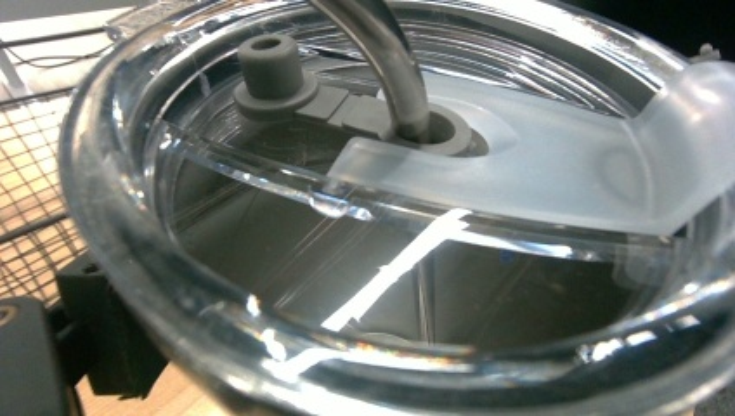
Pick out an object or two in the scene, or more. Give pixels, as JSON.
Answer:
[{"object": "clear lid", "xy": [536, 163]}, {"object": "bent metal straw", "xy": [390, 70]}]

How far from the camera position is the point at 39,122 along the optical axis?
368 millimetres

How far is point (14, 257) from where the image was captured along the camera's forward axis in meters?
0.261
